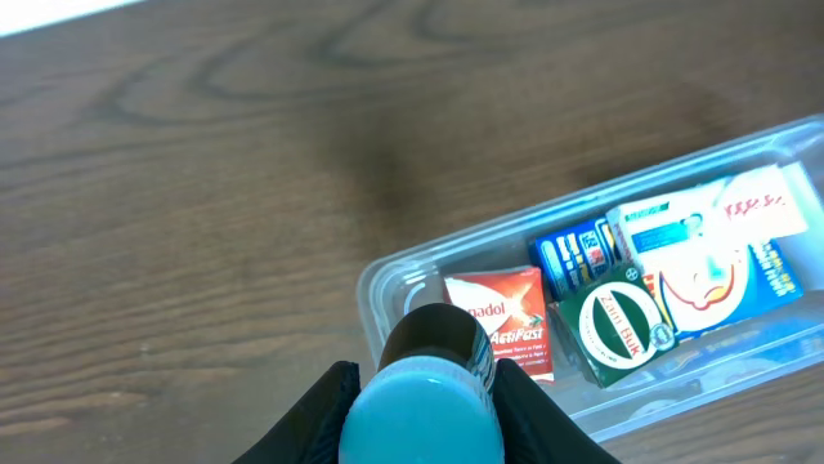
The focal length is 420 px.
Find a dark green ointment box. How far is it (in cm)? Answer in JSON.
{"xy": [613, 322], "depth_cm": 27.4}
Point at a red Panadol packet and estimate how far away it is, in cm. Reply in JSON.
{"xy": [498, 297], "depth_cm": 29.2}
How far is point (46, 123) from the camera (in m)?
0.364
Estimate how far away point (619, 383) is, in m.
0.310
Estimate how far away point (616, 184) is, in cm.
24.6
